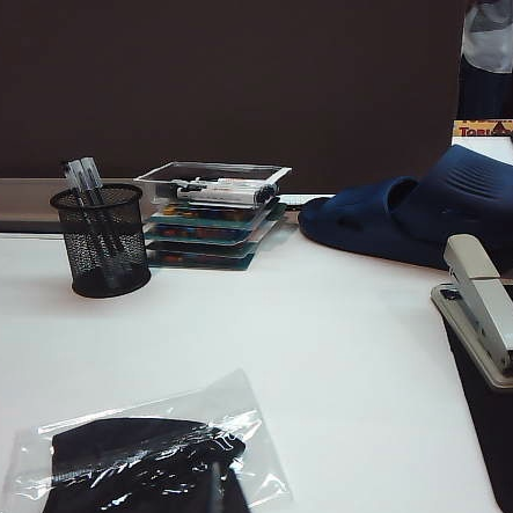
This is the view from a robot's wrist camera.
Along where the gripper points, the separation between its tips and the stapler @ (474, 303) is 29cm.
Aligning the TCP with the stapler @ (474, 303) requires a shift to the right.
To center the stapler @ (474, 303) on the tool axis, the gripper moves 17cm to the right and 16cm down.
